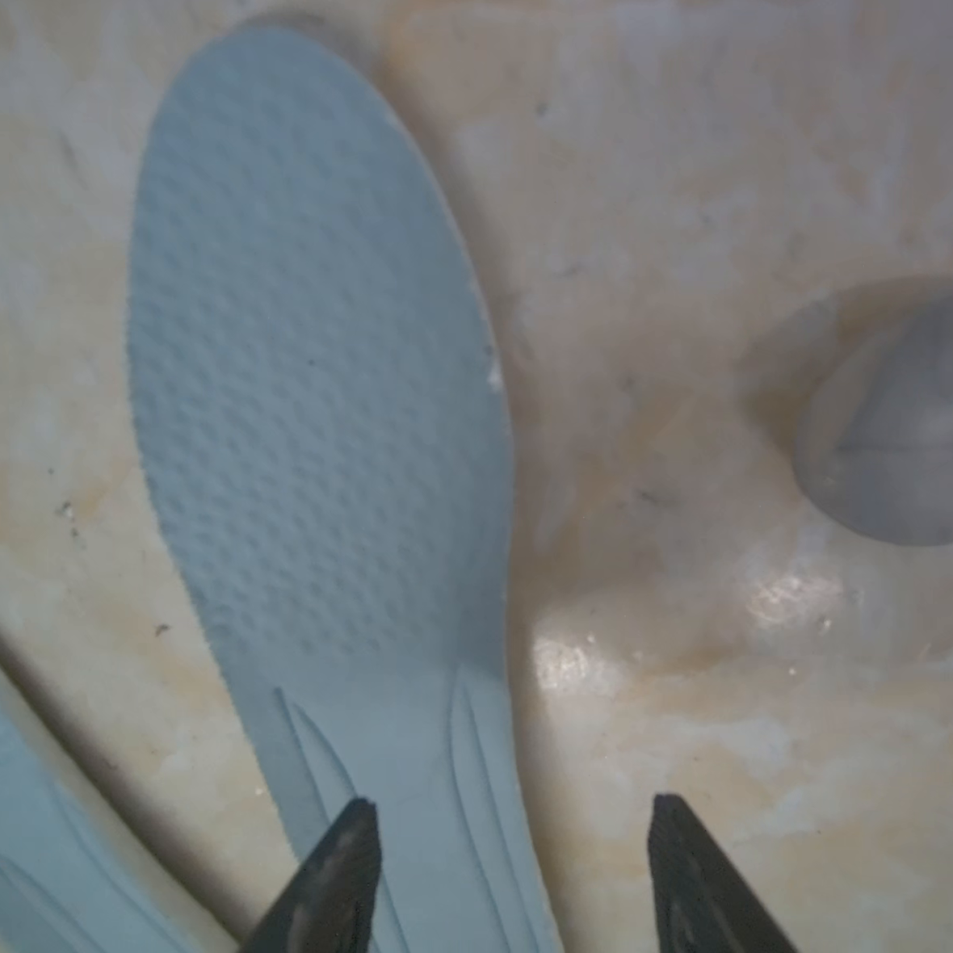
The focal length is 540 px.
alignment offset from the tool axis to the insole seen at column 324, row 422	3.9 cm left, then 5.2 cm up
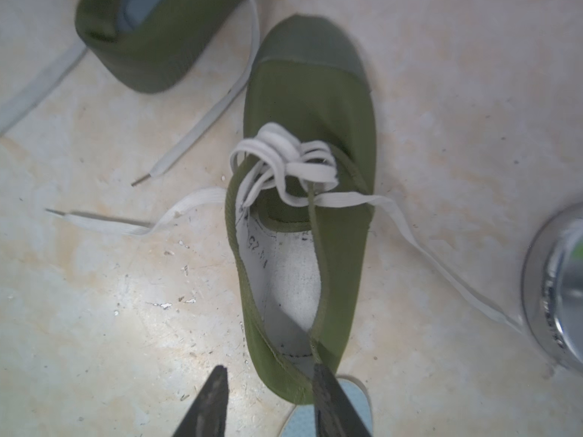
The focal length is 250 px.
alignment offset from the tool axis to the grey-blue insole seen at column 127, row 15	9.9 cm left, then 13.0 cm up
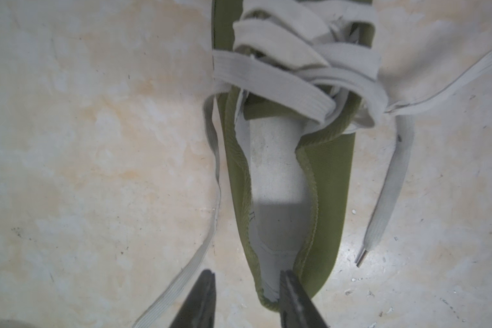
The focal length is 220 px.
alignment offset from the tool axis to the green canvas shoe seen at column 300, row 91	2.4 cm right, then 7.0 cm up
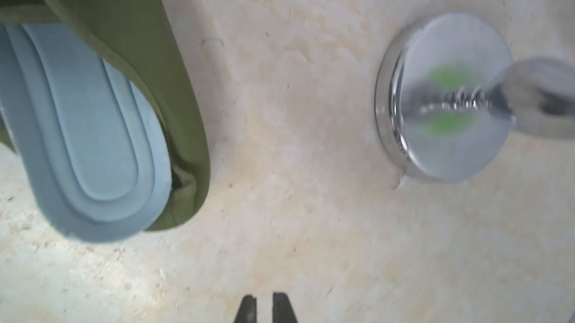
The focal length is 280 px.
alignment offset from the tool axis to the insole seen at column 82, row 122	10.0 cm left, then 2.9 cm up
